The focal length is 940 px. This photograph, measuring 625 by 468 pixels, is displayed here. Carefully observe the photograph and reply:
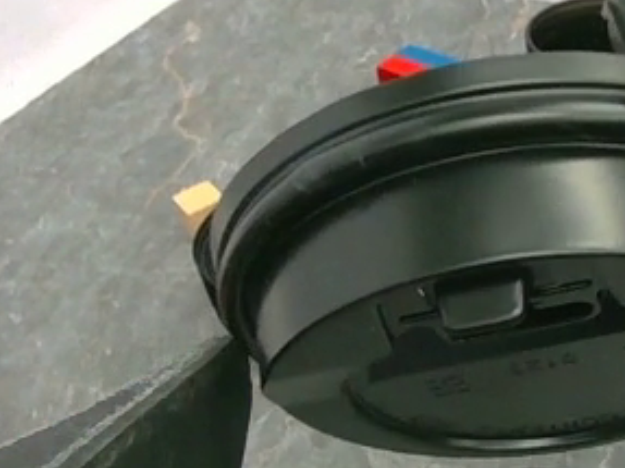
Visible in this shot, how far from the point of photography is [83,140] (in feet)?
2.471

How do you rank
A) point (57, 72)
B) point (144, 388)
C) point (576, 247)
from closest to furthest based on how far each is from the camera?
point (576, 247) → point (144, 388) → point (57, 72)

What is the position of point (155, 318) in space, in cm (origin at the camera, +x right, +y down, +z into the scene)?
(-8.7, 5.0, 58.3)

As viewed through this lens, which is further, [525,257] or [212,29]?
[212,29]

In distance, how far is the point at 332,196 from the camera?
109 millimetres

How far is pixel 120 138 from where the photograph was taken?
2.452 feet

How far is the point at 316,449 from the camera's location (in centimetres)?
48.2

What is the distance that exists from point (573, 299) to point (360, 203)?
2.7 centimetres

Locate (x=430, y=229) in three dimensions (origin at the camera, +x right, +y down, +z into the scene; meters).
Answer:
(0.013, 0.000, 0.102)

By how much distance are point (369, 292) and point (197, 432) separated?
4.0cm

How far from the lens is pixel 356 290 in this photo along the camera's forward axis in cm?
10.5

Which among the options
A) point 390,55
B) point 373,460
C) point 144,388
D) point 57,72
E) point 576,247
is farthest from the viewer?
point 57,72

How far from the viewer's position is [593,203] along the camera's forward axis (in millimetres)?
99

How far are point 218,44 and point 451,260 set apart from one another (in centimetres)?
76.1

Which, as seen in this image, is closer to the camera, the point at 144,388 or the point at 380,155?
the point at 380,155

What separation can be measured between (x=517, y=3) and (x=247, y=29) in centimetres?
23.5

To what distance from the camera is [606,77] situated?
102 millimetres

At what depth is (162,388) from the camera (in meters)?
0.124

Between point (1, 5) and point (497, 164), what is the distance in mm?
767

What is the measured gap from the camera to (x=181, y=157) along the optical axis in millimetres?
711

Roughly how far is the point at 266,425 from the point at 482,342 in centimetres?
39.8

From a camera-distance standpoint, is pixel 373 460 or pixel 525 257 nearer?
pixel 525 257

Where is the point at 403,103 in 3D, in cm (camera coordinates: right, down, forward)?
(1.0, -1.4, 10.5)
